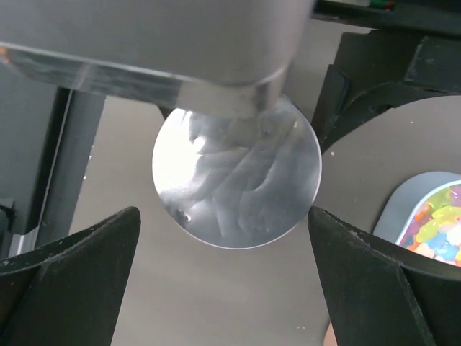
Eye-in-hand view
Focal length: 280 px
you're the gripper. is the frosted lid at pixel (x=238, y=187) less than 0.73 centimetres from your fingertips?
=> no
